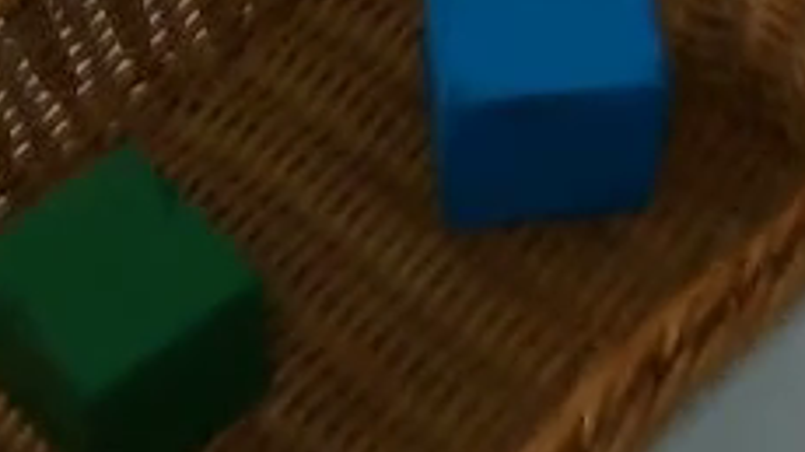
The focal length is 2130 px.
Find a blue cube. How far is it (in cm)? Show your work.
Pixel: (547, 54)
Endpoints: (429, 87), (666, 60)
Apparent size = √((666 - 429)² + (87 - 60)²) = 239 px
True size ≈ 5.2 cm
Depth = focal length × true size / apparent size = 2130 × 5.2 / 239 = 46.3 cm
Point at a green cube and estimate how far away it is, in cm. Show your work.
Pixel: (117, 310)
Endpoints: (28, 207), (212, 433)
Apparent size = √((212 - 28)² + (433 - 207)²) = 291 px
True size ≈ 6.7 cm
Depth = focal length × true size / apparent size = 2130 × 6.7 / 291 = 49.0 cm
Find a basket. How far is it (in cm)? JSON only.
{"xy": [211, 1], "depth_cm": 55.2}
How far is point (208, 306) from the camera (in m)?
0.457
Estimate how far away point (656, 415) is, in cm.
43.3
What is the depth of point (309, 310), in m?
0.514
